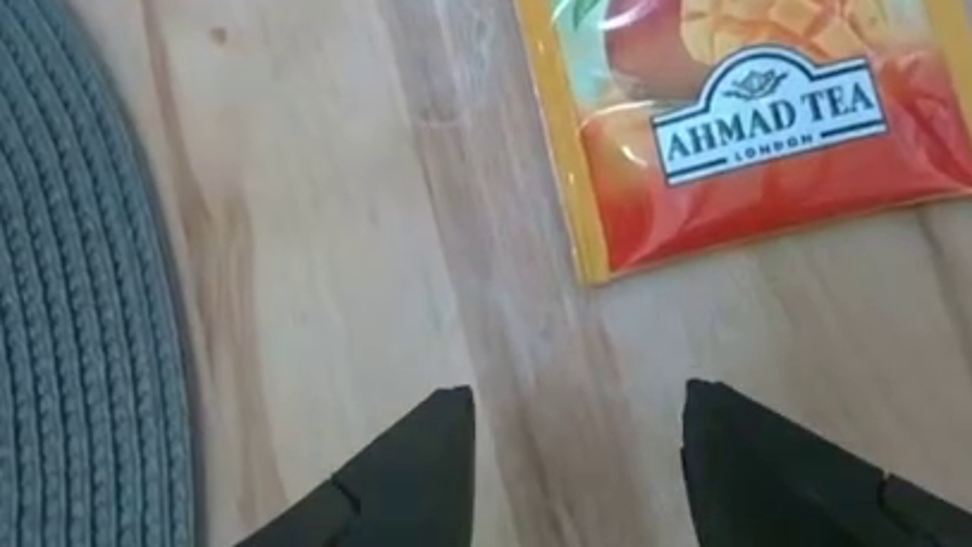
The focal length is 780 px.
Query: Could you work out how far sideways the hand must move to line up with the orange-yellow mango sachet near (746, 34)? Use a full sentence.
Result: Compared with the fingertips, the orange-yellow mango sachet near (746, 34) sits off to the side by 2.7 centimeters right.
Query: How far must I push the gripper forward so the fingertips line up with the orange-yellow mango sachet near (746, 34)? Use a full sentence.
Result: Along the gripper's pointing direction, the orange-yellow mango sachet near (746, 34) lies ahead of the fingertips by 2.7 centimeters.
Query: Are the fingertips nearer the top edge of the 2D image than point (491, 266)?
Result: No.
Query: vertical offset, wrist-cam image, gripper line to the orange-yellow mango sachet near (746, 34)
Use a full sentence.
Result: Seen from the wrist camera, the orange-yellow mango sachet near (746, 34) sits off the gripper axis vertically, at 4.9 centimeters up.
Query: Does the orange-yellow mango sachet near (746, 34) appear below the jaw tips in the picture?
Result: No.
